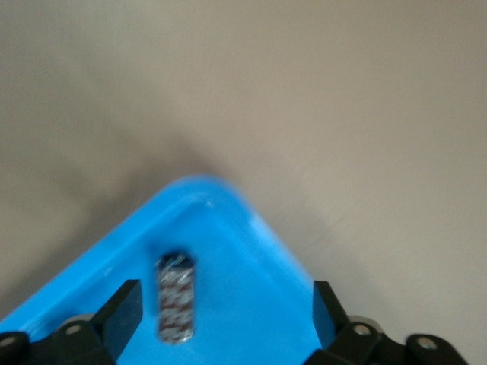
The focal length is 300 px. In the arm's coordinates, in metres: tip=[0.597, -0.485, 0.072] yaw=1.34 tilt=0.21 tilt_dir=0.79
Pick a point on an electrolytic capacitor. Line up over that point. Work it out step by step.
Electrolytic capacitor: pixel (175, 299)
Where the gripper would land: (217, 249)
Error right in the picture ≈ -0.033 m
Error up in the picture ≈ -0.033 m
Picture right, in the arm's axes = (cos(yaw), sin(yaw)) = (cos(1.34), sin(1.34)) = (0.229, 0.973)
Picture up, in the arm's axes = (-sin(yaw), cos(yaw)) = (-0.973, 0.229)
Move = error right × picture right + error up × picture up = -0.033 × (0.229, 0.973) + (-0.033) × (-0.973, 0.229) = (0.025, -0.040) m
Target = tip + move = (0.597, -0.485) + (0.025, -0.040) = (0.622, -0.525) m
Distance to move = √(0.025² + (-0.040)²) = 0.047 m
Lined up already (within 0.02 m)? 0.047 ≥ 0.02, so no
